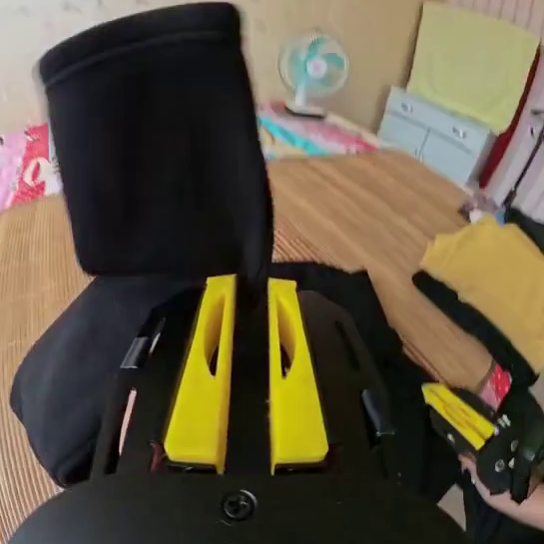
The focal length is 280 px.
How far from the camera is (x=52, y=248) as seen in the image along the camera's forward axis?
449mm

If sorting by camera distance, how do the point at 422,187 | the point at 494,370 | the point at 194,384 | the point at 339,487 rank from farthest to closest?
the point at 422,187
the point at 494,370
the point at 194,384
the point at 339,487

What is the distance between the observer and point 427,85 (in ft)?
6.13

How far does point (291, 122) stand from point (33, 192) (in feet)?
3.89

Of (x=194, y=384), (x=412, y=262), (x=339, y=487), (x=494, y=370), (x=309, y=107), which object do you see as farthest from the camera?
(x=309, y=107)

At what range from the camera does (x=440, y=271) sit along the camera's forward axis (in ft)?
1.58

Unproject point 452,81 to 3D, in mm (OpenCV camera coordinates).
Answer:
(1461, -1522, 1690)

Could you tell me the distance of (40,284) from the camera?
0.39 metres

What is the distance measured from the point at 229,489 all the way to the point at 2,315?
0.52m

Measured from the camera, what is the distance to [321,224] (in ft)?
2.20

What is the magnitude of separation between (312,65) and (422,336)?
4.745 feet

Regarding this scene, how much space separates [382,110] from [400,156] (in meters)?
1.37

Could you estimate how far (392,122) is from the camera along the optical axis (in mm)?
2106

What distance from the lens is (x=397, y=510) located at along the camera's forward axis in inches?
1.66

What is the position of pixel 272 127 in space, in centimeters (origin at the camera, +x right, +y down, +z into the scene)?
(1.2, -67.2, 121.5)

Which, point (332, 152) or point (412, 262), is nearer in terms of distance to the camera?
point (412, 262)

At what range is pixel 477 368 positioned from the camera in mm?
429

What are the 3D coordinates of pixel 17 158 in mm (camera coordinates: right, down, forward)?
(-912, -432, 709)

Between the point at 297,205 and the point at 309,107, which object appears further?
the point at 309,107

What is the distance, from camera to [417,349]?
44.2 centimetres

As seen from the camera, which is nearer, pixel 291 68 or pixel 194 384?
pixel 194 384

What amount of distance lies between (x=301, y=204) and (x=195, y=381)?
690mm
